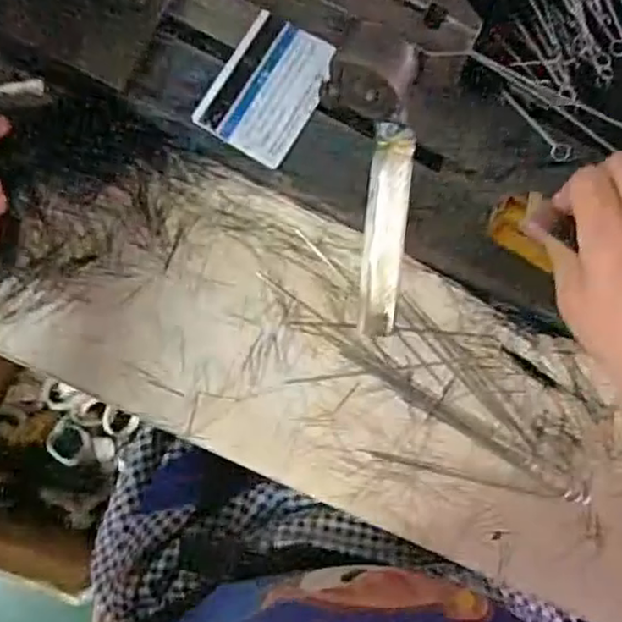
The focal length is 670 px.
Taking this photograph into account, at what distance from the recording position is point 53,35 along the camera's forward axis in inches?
15.76

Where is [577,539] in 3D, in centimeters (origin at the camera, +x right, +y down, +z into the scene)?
(17.4, 14.9, 41.4)

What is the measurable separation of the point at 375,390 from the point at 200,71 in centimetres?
21.2

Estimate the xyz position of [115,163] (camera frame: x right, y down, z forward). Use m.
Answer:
(-0.116, -0.088, 0.424)

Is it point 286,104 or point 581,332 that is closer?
point 581,332

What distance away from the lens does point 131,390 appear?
1.355 ft

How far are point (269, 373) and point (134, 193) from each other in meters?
0.137

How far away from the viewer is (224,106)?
1.276ft

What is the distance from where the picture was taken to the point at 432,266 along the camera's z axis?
42.2 cm

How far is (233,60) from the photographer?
0.394 m

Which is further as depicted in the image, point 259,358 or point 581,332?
point 259,358

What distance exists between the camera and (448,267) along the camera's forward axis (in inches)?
16.61

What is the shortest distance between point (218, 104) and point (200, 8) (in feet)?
0.179

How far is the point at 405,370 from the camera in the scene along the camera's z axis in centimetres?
41.7

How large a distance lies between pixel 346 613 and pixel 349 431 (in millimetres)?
143

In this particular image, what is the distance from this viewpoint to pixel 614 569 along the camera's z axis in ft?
1.338

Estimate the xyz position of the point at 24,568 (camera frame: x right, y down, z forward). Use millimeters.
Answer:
(-388, 354, 945)

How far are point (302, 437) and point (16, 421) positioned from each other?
27.39 inches

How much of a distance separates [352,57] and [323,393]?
210 mm

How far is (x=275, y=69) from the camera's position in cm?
39.2
